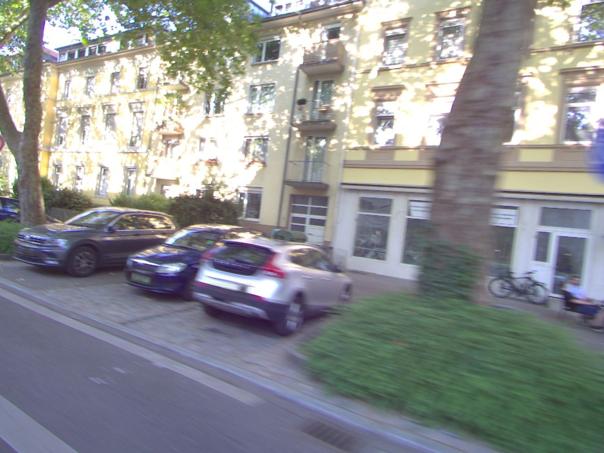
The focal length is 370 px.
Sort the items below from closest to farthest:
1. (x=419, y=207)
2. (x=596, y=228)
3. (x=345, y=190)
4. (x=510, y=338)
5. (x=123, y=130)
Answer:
(x=510, y=338), (x=596, y=228), (x=419, y=207), (x=345, y=190), (x=123, y=130)

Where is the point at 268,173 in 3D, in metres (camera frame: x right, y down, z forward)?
(-1.81, -2.74, 20.08)

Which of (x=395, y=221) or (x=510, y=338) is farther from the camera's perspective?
(x=395, y=221)

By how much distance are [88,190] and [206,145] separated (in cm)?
1190

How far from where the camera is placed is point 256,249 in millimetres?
5991

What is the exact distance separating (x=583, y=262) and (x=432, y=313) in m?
12.1

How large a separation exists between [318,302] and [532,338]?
343 cm

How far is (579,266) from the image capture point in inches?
540

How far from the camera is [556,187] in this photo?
14.1 meters

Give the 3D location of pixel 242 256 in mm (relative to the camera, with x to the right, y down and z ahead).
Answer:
(-982, 471, 6018)

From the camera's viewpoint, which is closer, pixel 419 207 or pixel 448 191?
pixel 448 191

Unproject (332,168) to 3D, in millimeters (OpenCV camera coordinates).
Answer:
(1446, -2734, 18403)

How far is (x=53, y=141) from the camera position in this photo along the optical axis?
99.4ft

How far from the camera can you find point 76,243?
8.09 metres

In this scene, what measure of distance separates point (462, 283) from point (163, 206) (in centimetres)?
1561

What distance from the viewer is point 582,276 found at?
13.6 m

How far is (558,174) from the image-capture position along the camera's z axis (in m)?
14.2

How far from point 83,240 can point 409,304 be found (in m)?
7.20

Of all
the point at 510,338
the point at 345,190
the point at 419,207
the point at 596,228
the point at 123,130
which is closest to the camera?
the point at 510,338

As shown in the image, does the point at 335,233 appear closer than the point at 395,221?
No

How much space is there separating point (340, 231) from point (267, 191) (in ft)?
15.6

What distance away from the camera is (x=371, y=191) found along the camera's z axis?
57.0ft

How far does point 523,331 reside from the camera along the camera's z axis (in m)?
4.38
